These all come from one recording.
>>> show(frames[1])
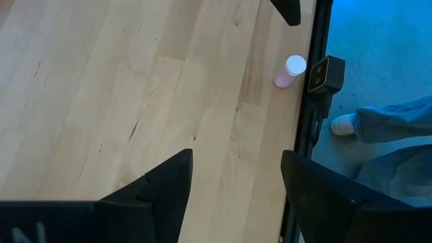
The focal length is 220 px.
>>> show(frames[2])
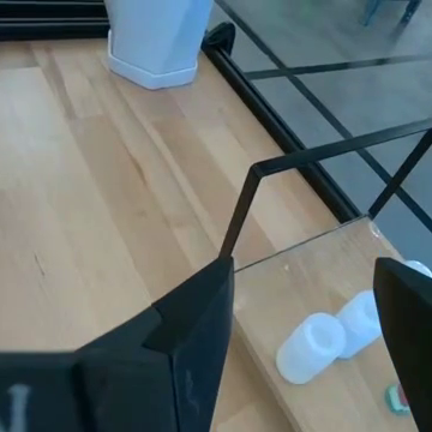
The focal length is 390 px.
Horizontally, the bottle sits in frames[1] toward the right.
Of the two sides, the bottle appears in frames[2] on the right.
